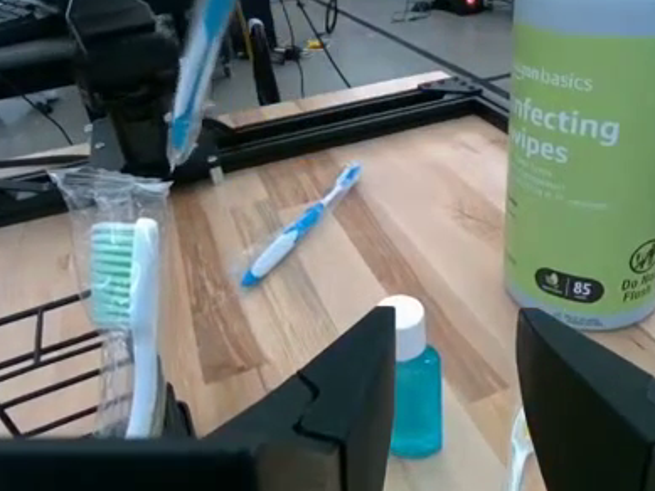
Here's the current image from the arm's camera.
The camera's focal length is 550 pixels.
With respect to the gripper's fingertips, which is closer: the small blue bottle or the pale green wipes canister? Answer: The small blue bottle
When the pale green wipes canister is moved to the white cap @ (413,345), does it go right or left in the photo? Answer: Left
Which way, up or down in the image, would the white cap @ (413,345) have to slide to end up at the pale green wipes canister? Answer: Up
